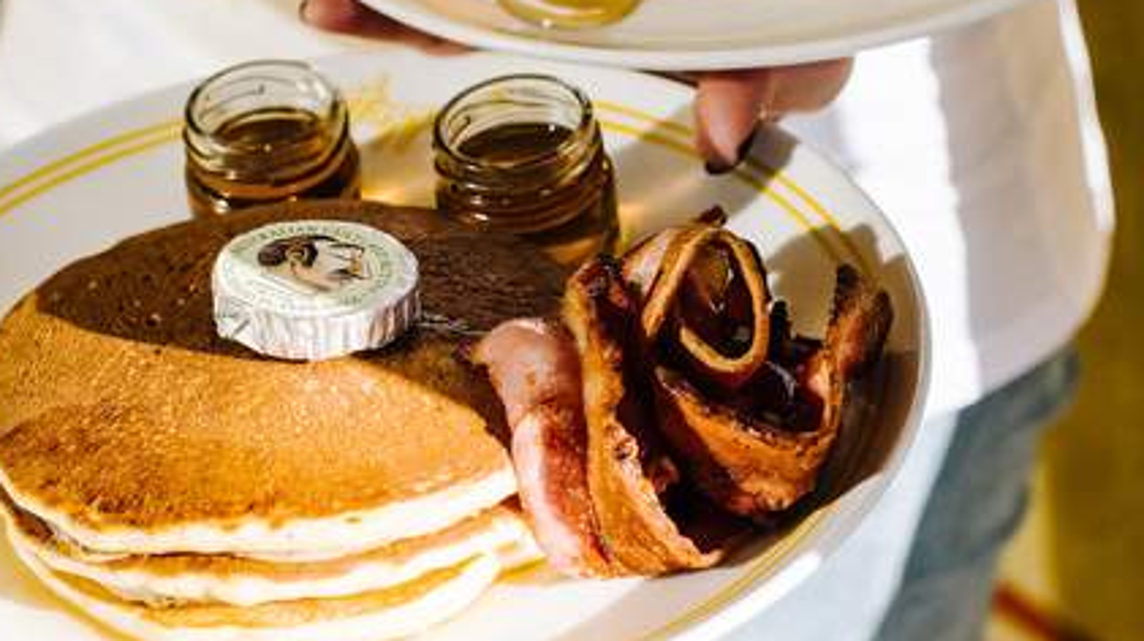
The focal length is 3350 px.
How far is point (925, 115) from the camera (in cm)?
98.0
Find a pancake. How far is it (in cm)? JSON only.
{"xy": [235, 414], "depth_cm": 70.6}
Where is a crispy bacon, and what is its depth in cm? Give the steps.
Position in the image: (672, 403)
Endpoints: (525, 495), (868, 283)
Size in pixels = sqrt((868 - 525)^2 + (495 - 283)^2) = 403 px
Real size ≈ 8.4 cm
Depth = focal length * real size / size in pixels = 3350 * 8.4 / 403 = 69.8 cm
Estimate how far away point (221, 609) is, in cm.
69.9
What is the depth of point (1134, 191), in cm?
130.4
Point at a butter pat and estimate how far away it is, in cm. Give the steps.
Position in the image: (313, 289)
Endpoints: (213, 291), (417, 286)
Size in pixels = sqrt((417 - 213)^2 + (291 - 286)^2) = 204 px
Real size ≈ 4.4 cm
Depth = focal length * real size / size in pixels = 3350 * 4.4 / 204 = 72.3 cm
